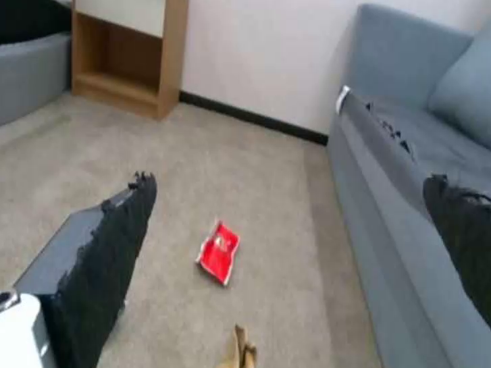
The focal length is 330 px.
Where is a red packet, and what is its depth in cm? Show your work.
Pixel: (218, 248)
Edges: (204, 241), (233, 260)
Span in the image = √((233 − 204)² + (260 − 241)²) = 35 px
Actual span ≈ 8.9 cm
Depth = focal length × actual span ÷ span in the image = 330 × 8.9 ÷ 35 = 83.9 cm
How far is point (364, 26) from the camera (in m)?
1.518
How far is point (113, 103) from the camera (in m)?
1.461
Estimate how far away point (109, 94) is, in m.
1.450
